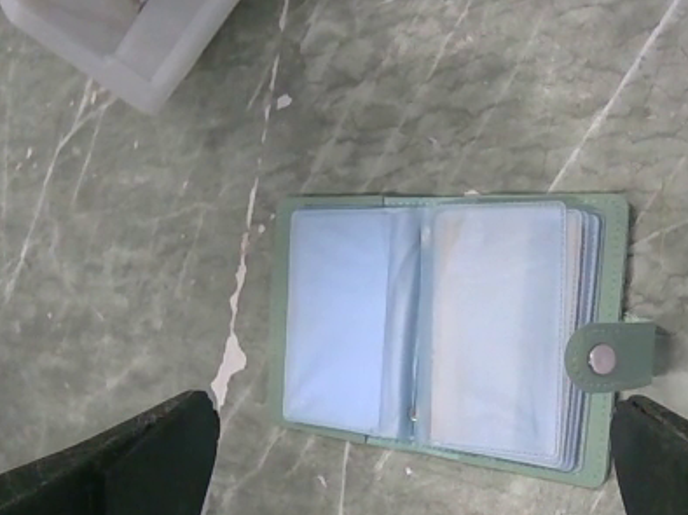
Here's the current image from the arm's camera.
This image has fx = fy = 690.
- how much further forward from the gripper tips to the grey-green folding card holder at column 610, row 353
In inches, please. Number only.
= 2.2
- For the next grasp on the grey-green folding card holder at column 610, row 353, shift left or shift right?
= right
